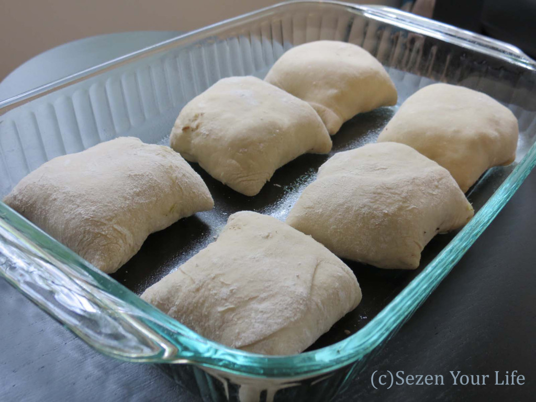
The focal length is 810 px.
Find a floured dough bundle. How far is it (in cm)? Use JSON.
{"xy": [259, 288], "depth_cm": 37.5}
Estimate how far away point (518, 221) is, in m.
0.49
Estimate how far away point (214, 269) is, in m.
0.39
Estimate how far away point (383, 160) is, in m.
0.46
